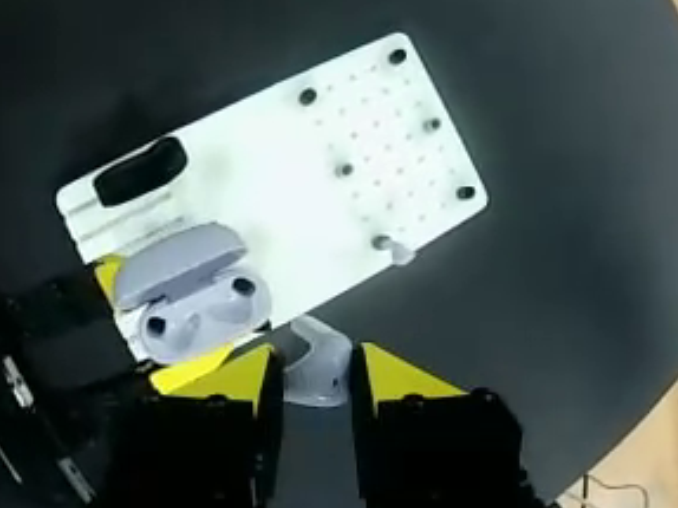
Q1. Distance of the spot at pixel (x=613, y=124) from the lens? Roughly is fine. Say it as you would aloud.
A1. Four hundred thirty-one millimetres

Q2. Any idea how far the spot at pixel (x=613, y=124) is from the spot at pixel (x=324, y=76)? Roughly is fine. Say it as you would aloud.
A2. Two hundred ninety-four millimetres

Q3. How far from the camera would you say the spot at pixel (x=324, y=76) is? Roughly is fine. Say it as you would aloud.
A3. Three hundred fifty-five millimetres

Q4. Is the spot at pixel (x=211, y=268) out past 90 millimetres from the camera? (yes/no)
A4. Yes

